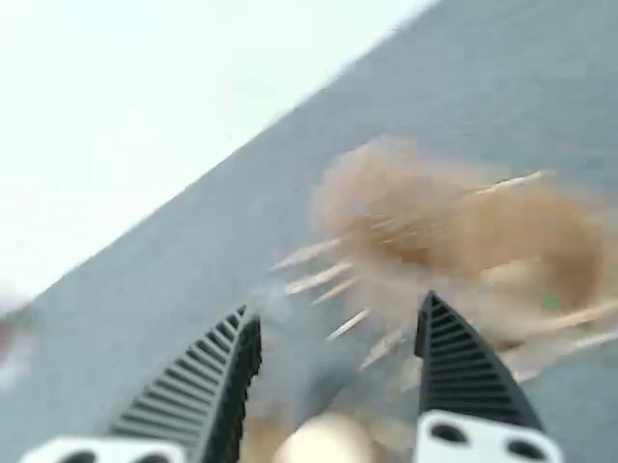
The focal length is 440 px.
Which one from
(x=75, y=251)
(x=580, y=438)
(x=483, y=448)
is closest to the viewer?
(x=483, y=448)

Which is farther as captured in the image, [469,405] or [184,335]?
[184,335]

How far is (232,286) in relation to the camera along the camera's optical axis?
38.8 centimetres

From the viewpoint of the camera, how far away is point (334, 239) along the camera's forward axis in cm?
38.7

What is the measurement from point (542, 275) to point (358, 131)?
205mm

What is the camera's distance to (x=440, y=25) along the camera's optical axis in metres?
0.47

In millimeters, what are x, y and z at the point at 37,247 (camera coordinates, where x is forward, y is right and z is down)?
(448, -266, 22)

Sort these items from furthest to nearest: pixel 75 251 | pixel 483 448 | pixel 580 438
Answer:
pixel 75 251 → pixel 580 438 → pixel 483 448

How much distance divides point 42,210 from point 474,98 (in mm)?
442

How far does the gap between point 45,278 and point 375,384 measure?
33.9 centimetres

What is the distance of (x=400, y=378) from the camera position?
335 mm

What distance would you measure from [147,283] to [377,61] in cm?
32.1

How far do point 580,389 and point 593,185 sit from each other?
0.559ft

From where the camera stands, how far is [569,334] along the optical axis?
331 mm

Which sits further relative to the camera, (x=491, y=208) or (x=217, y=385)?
(x=491, y=208)

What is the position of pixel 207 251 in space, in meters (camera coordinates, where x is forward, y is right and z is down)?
(0.408, -0.085, 0.023)

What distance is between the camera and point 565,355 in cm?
32.5

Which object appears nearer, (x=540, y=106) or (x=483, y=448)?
(x=483, y=448)

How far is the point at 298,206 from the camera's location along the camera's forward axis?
1.335ft

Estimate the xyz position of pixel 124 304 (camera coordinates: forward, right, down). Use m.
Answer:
(0.404, -0.160, 0.072)

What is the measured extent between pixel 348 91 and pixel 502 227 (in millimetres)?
201

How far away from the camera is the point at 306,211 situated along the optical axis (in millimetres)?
403

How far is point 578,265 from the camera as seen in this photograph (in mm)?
349
